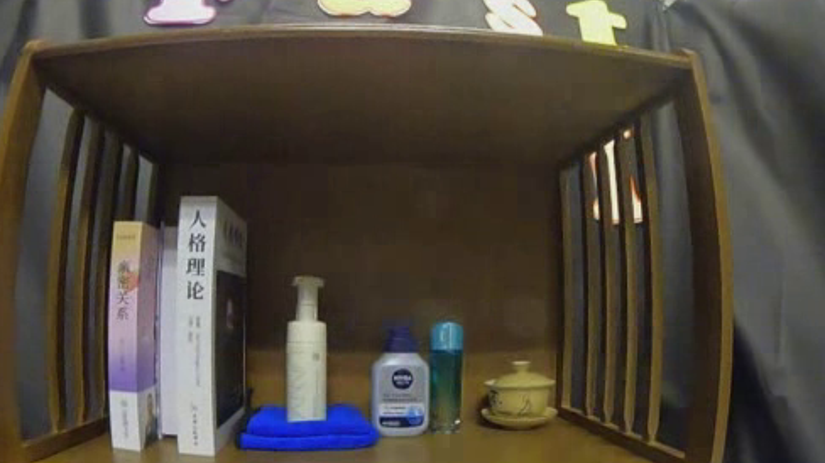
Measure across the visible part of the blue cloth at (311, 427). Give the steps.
Physical size ~ 12.5 cm
Edge pixels: (243, 429), (372, 426)
Apparent size = sqrt((372 - 243)**2 + (429 - 426)**2) = 129 px
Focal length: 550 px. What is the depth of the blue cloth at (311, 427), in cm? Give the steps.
Depth = focal length * physical size / apparent size = 550 * 12.5 / 129 = 53.3 cm
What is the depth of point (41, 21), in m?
0.974
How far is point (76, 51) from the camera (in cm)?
35.0
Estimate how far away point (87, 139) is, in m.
0.491
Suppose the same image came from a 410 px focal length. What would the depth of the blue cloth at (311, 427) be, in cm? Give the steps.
Depth = focal length * physical size / apparent size = 410 * 12.5 / 129 = 39.7 cm
